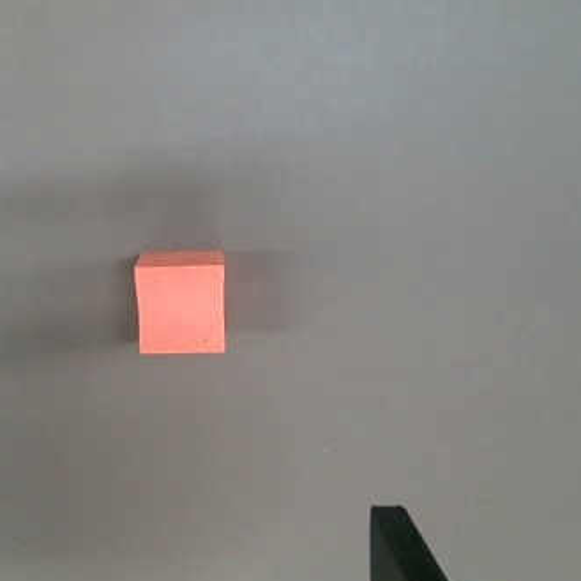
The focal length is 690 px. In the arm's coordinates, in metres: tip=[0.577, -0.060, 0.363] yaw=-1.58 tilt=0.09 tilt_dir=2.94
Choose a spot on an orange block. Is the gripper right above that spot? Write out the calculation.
Orange block: at (181, 302)
Going straight down, the gripper lands at: (201, 267)
Gap right in the picture ≈ -0.015 m
Gap up in the picture ≈ -0.024 m
Picture right, in the arm's axes = (cos(yaw), sin(yaw)) = (cos(-1.58), sin(-1.58)) = (-0.009, -1.000)
Picture up, in the arm's axes = (-sin(yaw), cos(yaw)) = (1.000, -0.009)
Move = gap right · picture right + gap up · picture up = -0.015 · (-0.009, -1.000) + (-0.024) · (1.000, -0.009) = (-0.024, 0.015) m
Goal = tip + move = (0.577, -0.060) + (-0.024, 0.015) = (0.553, -0.045) m
Length of the move = √((-0.024)² + 0.015²) = 0.028 m
Lined up (within 0.02 m)? 0.028 ≥ 0.02, so no
